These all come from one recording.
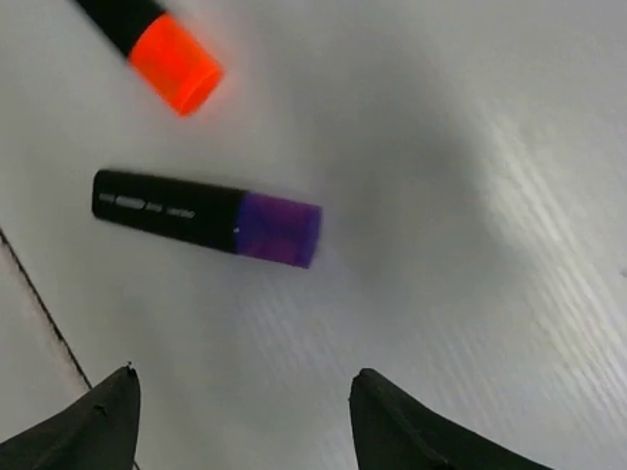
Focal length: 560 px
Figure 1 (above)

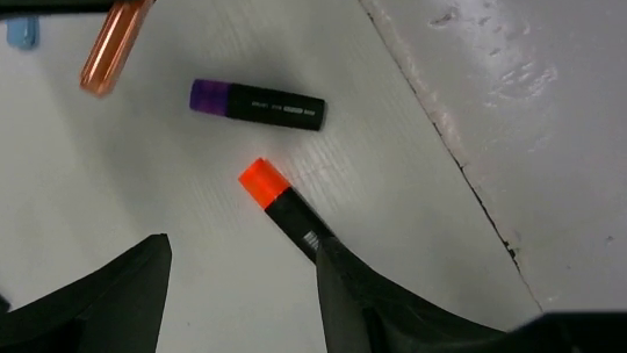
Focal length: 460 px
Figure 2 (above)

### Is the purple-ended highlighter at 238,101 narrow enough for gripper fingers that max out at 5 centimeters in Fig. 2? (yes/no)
yes

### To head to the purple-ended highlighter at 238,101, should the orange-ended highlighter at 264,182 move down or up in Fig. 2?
up

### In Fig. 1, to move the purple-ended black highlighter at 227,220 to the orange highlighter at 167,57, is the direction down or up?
up

